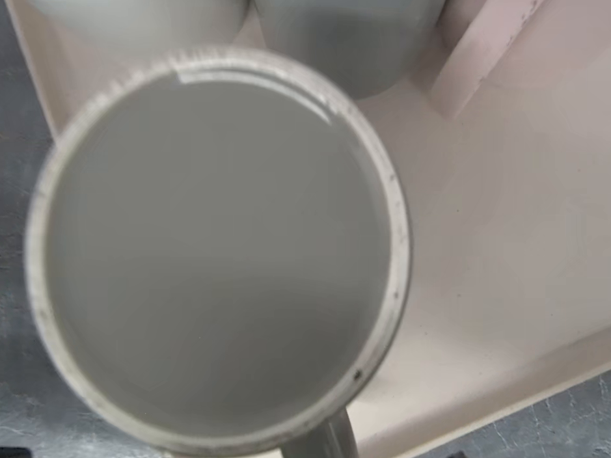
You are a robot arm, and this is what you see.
(1) Please compute the straight-line distance between pixel (x=444, y=429) and pixel (x=121, y=437).
[a] 208 mm [b] 142 mm
Solution: [b] 142 mm
(2) depth of pixel (x=438, y=174)
[a] 762 mm [b] 390 mm [c] 199 mm [d] 102 mm
Solution: [c] 199 mm
(3) Give me the depth of pixel (x=495, y=273).
[a] 193 mm [b] 128 mm [c] 293 mm
Solution: [a] 193 mm
(4) Is pixel (x=12, y=77) more distant from the camera than 470 mm?
[a] Yes [b] No
Solution: [b] No
(5) What's the distance to pixel (x=10, y=19) from the camera position?
[a] 110 mm [b] 155 mm [c] 218 mm
Solution: [c] 218 mm
